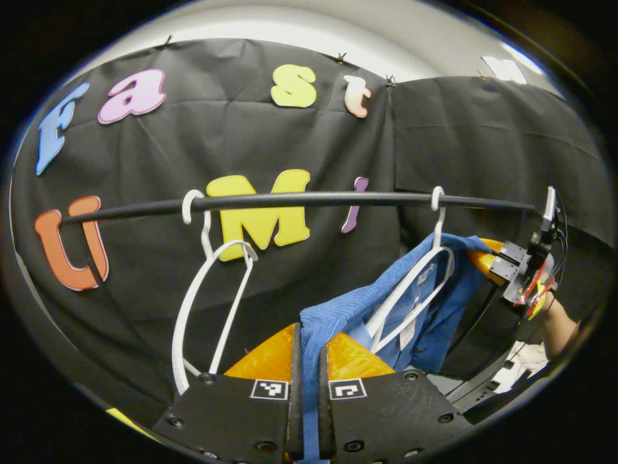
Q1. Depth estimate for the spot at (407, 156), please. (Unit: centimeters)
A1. 84.5

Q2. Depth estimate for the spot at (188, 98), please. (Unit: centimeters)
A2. 37.0

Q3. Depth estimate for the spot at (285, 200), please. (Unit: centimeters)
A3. 20.4

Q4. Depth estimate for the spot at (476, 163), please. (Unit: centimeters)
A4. 58.9

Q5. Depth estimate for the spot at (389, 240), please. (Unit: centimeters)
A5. 101.4

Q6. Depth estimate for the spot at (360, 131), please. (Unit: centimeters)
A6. 76.0

